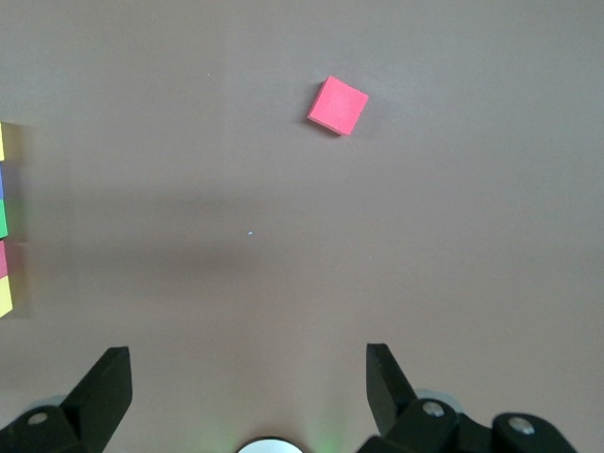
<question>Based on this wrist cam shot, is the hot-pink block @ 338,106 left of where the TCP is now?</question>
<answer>no</answer>
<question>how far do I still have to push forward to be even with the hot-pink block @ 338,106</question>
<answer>That'd be 40.2 cm.</answer>
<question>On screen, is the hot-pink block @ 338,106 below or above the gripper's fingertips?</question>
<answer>In the picture, the hot-pink block @ 338,106 is above the gripper's fingertips.</answer>
